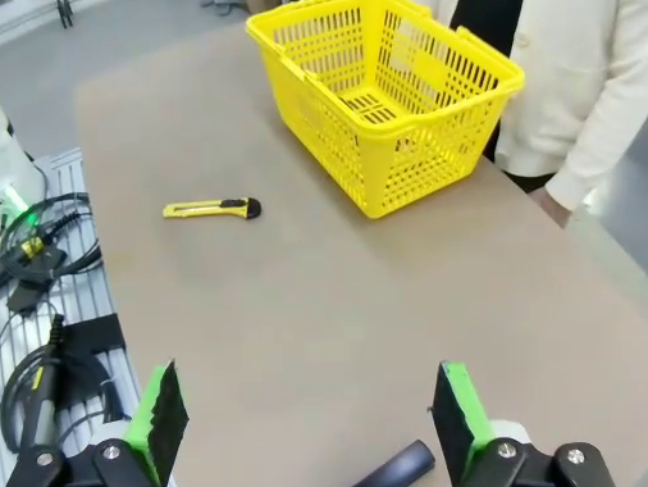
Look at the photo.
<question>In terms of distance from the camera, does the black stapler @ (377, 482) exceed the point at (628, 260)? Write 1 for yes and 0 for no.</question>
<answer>0</answer>
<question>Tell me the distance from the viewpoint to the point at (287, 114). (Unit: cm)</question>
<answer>70.8 centimetres.</answer>
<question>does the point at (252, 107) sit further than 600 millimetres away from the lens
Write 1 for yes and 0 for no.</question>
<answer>1</answer>
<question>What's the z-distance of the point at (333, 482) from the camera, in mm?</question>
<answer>425 millimetres.</answer>
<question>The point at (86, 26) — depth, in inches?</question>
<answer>126.7 inches.</answer>
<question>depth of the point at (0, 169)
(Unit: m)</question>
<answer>0.764 metres.</answer>
